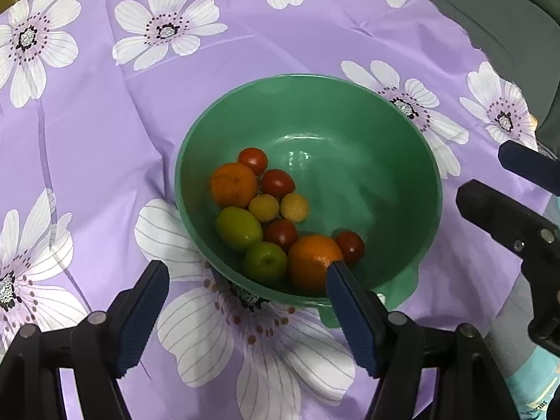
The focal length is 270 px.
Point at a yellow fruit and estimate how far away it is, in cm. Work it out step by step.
Location: (265, 205)
Opposite edges: (254, 197), (274, 217)
Size in the image = √((274 - 254)² + (217 - 197)²) = 28 px
Real size ≈ 2.5 cm
Depth = focal length · real size / size in the image = 270 · 2.5 / 28 = 24.1 cm
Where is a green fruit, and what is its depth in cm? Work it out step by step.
Location: (238, 228)
Opposite edges: (224, 242), (251, 214)
Size in the image = √((251 - 224)² + (242 - 214)²) = 39 px
Real size ≈ 3.2 cm
Depth = focal length · real size / size in the image = 270 · 3.2 / 39 = 22.2 cm
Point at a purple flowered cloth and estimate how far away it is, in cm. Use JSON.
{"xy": [42, 143], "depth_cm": 31.6}
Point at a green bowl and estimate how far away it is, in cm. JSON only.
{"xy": [363, 166], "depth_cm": 26.0}
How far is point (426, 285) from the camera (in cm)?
19.9
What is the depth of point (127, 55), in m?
0.414
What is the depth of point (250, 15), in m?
0.483
